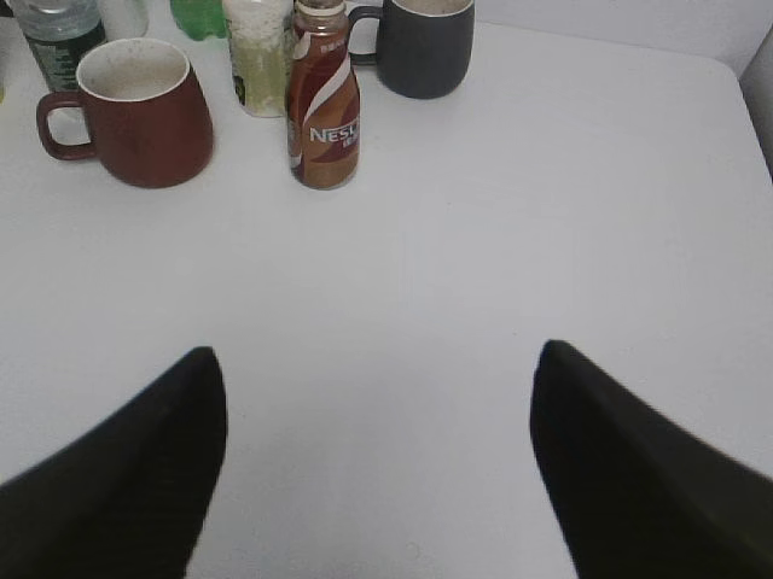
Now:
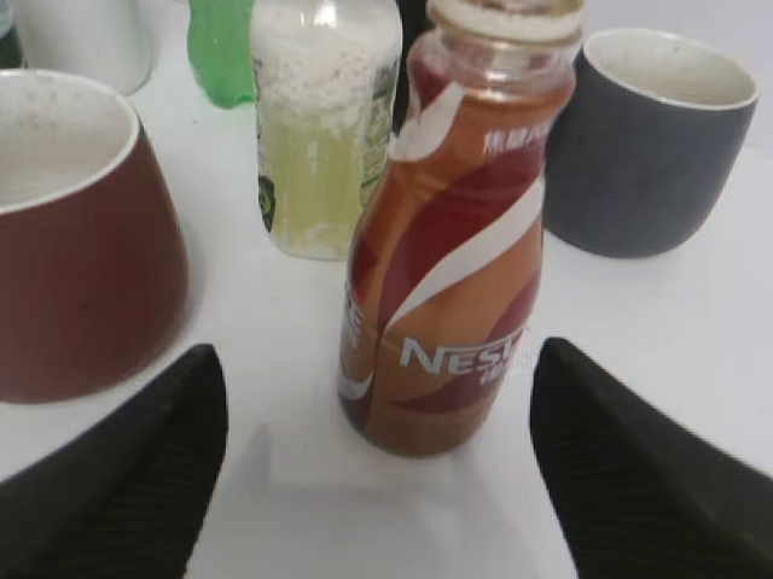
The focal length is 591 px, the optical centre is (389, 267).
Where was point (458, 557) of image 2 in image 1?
[347, 218]
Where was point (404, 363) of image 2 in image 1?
[312, 140]
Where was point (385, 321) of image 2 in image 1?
[302, 122]
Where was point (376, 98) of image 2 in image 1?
[285, 31]
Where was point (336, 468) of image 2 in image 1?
[294, 197]
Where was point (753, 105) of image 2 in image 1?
[470, 9]
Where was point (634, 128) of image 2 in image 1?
[413, 30]
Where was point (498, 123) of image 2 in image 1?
[323, 42]
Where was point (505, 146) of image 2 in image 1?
[328, 50]
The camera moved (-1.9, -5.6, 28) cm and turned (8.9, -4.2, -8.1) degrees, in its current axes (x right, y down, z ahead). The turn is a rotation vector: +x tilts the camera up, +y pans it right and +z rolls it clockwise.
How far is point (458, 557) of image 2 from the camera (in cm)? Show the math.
In image 1: (347, 218)
Lens distortion: small
Without the rotation = (347, 218) rotated by (-8.9, 4.2, 8.1) degrees = (391, 307)
Shift in y = 307 - 557 = -250 px
Pixels from centre = 307 - 267 = 40 px
Depth = (focal length * move down - pixels from centre * move ahead) / shift = (591 * (-5.6) - 40 * 28) / (-250) = (-3309.6 - 1120) / (-250) = -4429.6 / (-250) = 17.7 cm
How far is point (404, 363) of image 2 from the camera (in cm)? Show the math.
In image 1: (312, 140)
Lens distortion: small
Without the rotation = (312, 140) rotated by (-8.9, 4.2, 8.1) degrees = (369, 228)
Shift in y = 228 - 363 = -135 px
Pixels from centre = 228 - 267 = -39 px
Depth = (focal length * move down - pixels from centre * move ahead) / shift = (591 * (-5.6) - (-39) * 28) / (-135) = (-3309.6 - (-1092)) / (-135) = -2217.6 / (-135) = 16.4 cm
